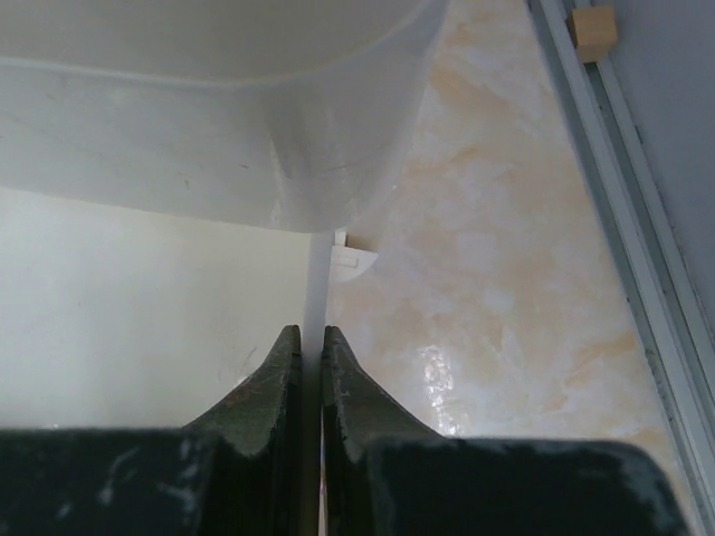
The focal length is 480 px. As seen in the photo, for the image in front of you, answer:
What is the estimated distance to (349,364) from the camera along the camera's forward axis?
4.38 inches

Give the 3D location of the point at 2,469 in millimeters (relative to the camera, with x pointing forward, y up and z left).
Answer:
(30, -13, 24)

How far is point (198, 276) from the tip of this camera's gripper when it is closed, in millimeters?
101

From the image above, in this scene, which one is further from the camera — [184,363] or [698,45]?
[698,45]

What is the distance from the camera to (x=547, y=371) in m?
0.268

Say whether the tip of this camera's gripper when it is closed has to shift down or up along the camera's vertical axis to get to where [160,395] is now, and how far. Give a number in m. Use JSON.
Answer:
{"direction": "down", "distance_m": 0.037}

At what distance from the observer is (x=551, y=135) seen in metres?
0.285

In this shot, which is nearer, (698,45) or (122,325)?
(122,325)

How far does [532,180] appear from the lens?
282 millimetres

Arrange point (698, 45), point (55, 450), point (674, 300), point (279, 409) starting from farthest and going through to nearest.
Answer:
point (674, 300)
point (698, 45)
point (279, 409)
point (55, 450)

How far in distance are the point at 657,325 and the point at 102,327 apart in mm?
292

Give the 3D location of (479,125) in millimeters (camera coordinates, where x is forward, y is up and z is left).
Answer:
(286, 83, -70)

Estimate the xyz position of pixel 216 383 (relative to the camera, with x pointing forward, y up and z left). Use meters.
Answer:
(0.216, -0.053, 0.065)

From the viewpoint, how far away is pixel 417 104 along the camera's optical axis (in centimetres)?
28.7

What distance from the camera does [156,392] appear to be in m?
0.214

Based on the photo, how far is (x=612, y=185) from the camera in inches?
11.34

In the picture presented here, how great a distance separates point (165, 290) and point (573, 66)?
270mm

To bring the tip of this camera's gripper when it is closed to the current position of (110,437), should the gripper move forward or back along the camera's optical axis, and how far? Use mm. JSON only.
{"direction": "back", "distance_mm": 116}

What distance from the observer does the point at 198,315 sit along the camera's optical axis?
22.1cm

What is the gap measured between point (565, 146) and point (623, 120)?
64 mm

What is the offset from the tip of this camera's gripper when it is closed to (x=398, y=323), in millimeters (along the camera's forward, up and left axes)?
(122, -9, -36)

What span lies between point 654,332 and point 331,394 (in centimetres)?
25.6

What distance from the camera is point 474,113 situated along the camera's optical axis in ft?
0.940

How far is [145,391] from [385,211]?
0.157 m

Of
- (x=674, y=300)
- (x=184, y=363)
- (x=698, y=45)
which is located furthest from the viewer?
(x=674, y=300)

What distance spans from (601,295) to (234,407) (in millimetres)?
245
